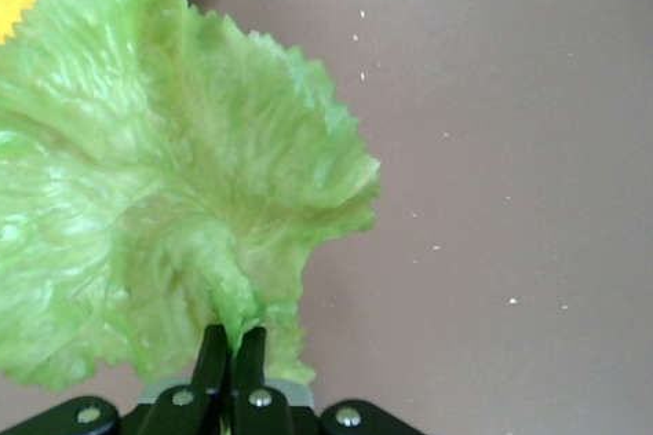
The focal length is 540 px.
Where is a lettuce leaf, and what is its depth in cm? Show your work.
Position in the image: (137, 183)
Endpoints: (57, 389), (207, 15)
Size in pixels = sqrt((207 - 57)^2 + (389 - 15)^2) = 403 px
Real size ≈ 13.7 cm
Distance = focal length * real size / size in pixels = 540 * 13.7 / 403 = 18.4 cm
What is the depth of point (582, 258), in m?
0.304
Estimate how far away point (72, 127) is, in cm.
18.8
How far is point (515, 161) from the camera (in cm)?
31.6
